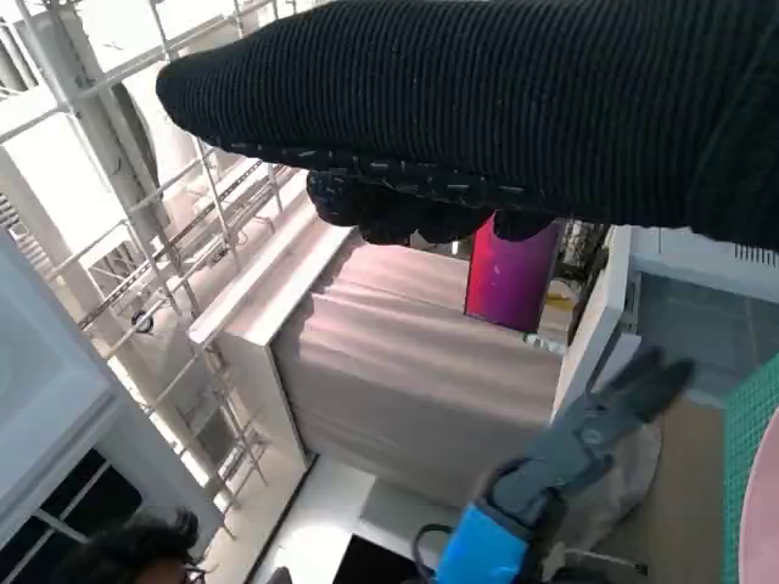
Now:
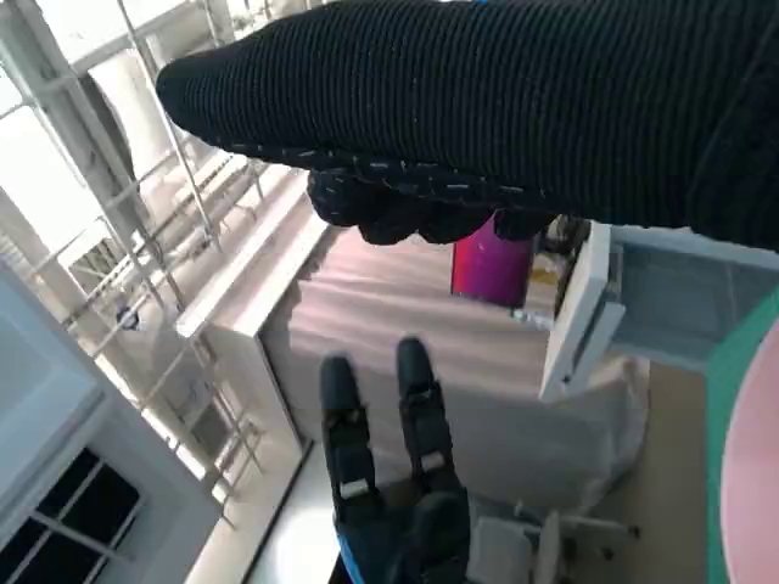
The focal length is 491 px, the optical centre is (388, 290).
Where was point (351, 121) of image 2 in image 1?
on the gripper
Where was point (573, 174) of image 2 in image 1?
on the gripper
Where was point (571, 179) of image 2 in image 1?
on the gripper
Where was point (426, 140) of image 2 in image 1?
on the gripper
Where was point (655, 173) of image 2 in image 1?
on the gripper
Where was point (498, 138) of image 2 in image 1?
on the gripper
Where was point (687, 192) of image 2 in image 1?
on the gripper
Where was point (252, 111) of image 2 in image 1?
on the gripper
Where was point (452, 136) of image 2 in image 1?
on the gripper
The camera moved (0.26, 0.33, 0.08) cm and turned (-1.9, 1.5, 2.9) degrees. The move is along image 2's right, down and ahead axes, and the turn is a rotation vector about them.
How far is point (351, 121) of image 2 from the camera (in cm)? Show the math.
Match in image 1: it moves with the camera, so can't triangulate
Estimated depth ≈ 6.7 cm
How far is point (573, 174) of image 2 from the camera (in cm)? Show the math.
Match in image 1: it moves with the camera, so can't triangulate
Estimated depth ≈ 6.0 cm
